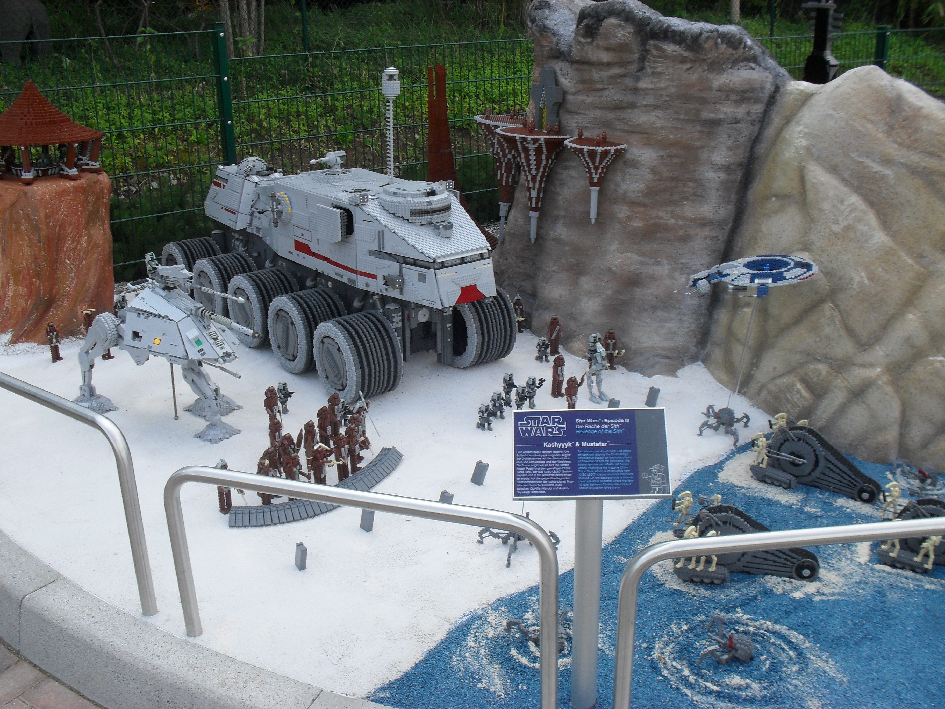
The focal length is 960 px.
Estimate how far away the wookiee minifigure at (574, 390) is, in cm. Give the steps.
Edges: (584, 373), (572, 409)
Physical size ≈ 11.7 cm
Apparent size = √((584 - 572)² + (409 - 373)²) = 38 px
Distance from the camera = focal length × physical size / apparent size = 960 × 11.7 / 38 = 295.6 cm
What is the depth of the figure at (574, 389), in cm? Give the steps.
Edges: (585, 373), (572, 409)
Physical size ≈ 11.5 cm
Apparent size = √((585 - 572)² + (409 - 373)²) = 38 px
Distance from the camera = focal length × physical size / apparent size = 960 × 11.5 / 38 = 290.5 cm
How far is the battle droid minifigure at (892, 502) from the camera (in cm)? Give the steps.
Edges: (893, 481), (890, 519)
Physical size ≈ 9.0 cm
Apparent size = √((893 - 890)² + (519 - 481)²) = 38 px
Distance from the camera = focal length × physical size / apparent size = 960 × 9.0 / 38 = 227.4 cm
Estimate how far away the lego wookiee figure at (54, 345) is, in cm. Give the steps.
Edges: (49, 322), (58, 361)
Physical size ≈ 14.3 cm
Apparent size = √((58 - 49)² + (361 - 322)²) = 40 px
Distance from the camera = focal length × physical size / apparent size = 960 × 14.3 / 40 = 343.2 cm
